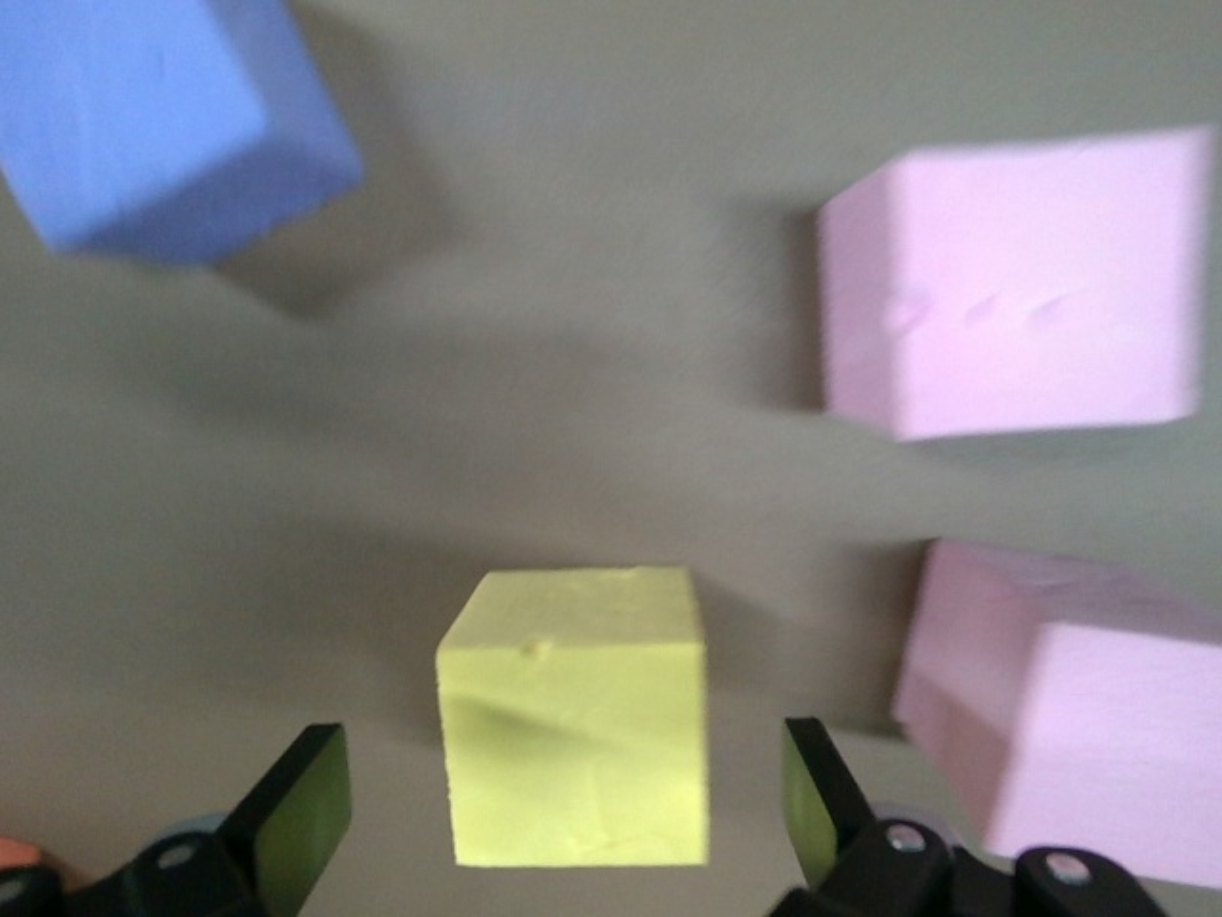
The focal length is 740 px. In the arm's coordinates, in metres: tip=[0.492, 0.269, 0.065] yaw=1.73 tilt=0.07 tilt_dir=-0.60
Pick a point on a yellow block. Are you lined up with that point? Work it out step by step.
Yellow block: at (573, 715)
Going straight down, the gripper lands at: (571, 706)
Error right in the picture: about 0.001 m
Error up in the picture: about -0.002 m
Picture right, in the arm's axes = (cos(yaw), sin(yaw)) = (cos(1.73), sin(1.73)) = (-0.159, 0.987)
Picture up, in the arm's axes = (-sin(yaw), cos(yaw)) = (-0.987, -0.159)
Move = error right * picture right + error up * picture up = 0.001 * (-0.159, 0.987) + (-0.002) * (-0.987, -0.159) = (0.002, 0.001) m
Target = tip + move = (0.492, 0.269) + (0.002, 0.001) = (0.494, 0.270) m
Length of the move = sqrt(0.002^2 + 0.001^2) = 0.002 m
Lined up (within 0.02 m)? 0.002 < 0.02, so yes
